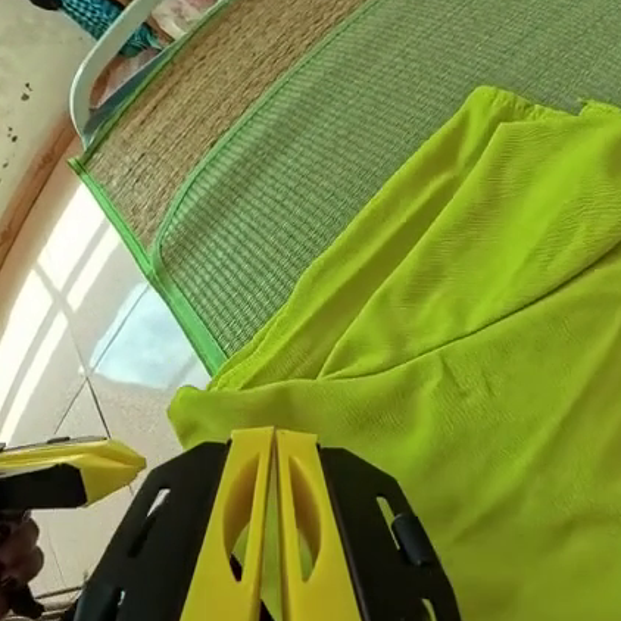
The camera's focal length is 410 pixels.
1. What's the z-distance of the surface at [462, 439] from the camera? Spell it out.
twenty-four centimetres
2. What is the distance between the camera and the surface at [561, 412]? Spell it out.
twenty-one centimetres
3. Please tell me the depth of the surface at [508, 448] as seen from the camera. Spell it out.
twenty-two centimetres
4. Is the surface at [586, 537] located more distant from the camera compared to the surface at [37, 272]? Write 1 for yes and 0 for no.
0
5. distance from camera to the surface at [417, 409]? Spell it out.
twenty-six centimetres
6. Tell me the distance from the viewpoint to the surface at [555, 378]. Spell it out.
twenty-two centimetres
